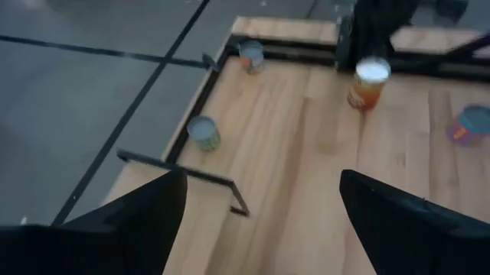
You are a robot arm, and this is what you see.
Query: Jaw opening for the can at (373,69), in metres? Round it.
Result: About 0.06 metres across.
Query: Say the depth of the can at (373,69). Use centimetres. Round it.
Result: Close to 51 centimetres.
